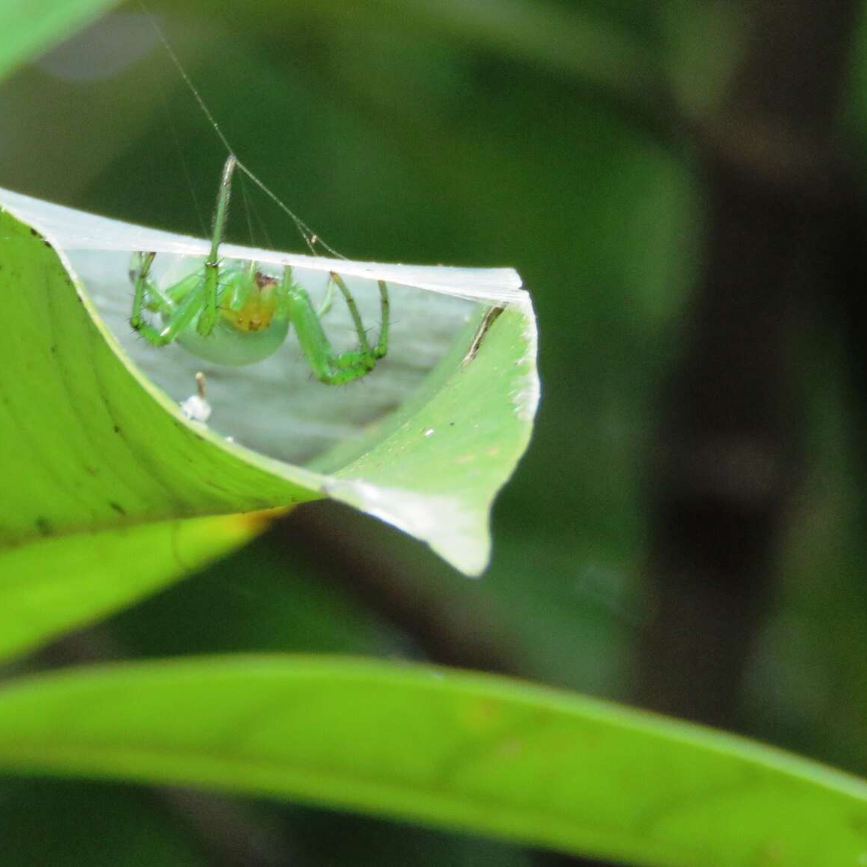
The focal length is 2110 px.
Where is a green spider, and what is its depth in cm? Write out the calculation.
Location: (249, 311)
Edge pixels: (129, 276), (385, 351)
Size in the image = sqrt((385 - 129)**2 + (351 - 276)**2) = 267 px
Physical size ~ 1.8 cm
Depth = focal length * physical size / size in the image = 2110 * 1.8 / 267 = 14.2 cm
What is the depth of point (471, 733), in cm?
14.0
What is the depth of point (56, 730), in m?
0.153
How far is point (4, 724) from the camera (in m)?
0.154
